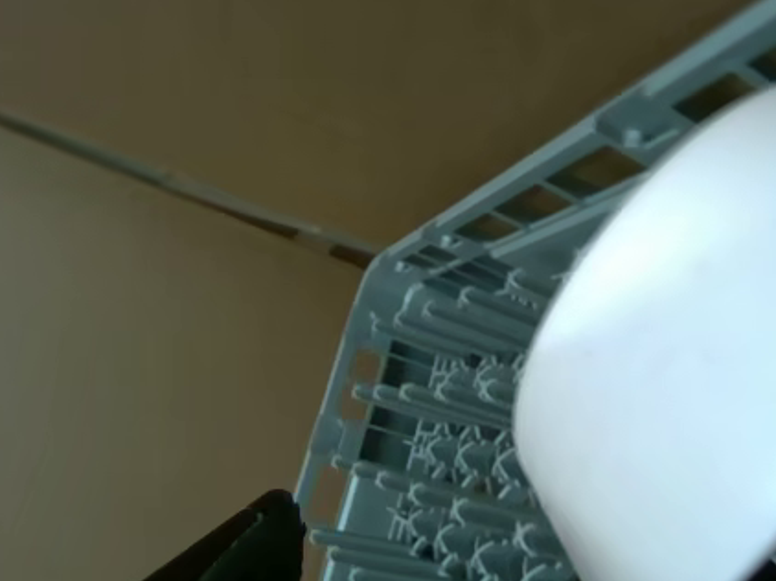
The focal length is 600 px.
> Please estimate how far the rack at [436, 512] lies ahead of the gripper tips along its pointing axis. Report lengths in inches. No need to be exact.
10in.
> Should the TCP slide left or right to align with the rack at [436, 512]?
Left.
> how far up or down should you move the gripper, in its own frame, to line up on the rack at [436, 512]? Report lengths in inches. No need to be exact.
Down: 10in.
